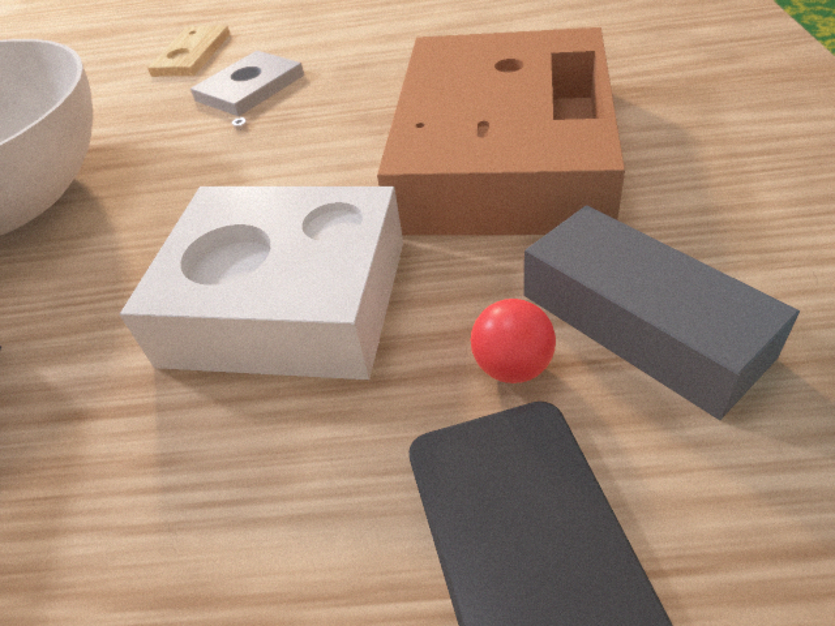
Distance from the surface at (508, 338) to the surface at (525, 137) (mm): 149 mm
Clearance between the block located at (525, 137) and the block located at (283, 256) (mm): 7 mm
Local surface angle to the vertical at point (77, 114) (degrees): 12°
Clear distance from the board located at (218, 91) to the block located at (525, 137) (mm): 116 mm
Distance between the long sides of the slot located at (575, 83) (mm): 30 mm
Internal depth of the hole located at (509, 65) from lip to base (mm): 8 mm
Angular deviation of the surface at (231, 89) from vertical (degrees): 90°
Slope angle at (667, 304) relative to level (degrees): 0°
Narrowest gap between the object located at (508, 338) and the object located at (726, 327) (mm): 20 mm
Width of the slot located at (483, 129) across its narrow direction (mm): 7 mm
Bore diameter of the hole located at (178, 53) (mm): 22 mm
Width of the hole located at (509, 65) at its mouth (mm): 20 mm
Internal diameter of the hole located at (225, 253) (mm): 48 mm
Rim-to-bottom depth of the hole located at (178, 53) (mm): 5 mm
